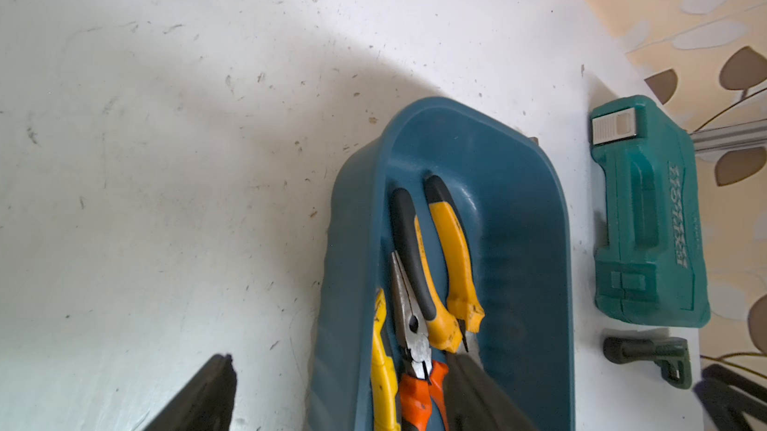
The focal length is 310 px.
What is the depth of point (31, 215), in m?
0.123
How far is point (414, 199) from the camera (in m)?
0.226
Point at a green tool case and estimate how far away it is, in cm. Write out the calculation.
Pixel: (651, 263)
Opposite edges: (647, 97), (653, 325)
Size in the image = √((653 − 647)² + (325 − 97)²) = 228 px
Physical size ≈ 23.4 cm
Depth = focal length × physical size ÷ size in the image = 310 × 23.4 ÷ 228 = 31.8 cm
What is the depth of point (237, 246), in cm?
16.2
